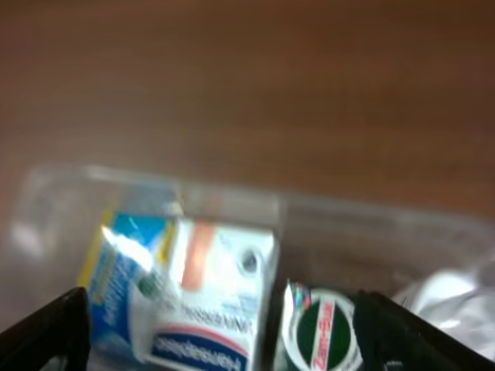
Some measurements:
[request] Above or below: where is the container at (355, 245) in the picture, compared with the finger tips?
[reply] above
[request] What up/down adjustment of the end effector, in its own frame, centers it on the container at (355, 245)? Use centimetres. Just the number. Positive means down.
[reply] 9.9
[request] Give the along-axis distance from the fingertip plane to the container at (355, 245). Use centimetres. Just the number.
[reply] 16.8
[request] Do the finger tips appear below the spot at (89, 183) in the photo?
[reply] yes
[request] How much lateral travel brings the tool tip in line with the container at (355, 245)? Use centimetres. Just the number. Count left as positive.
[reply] -10.3
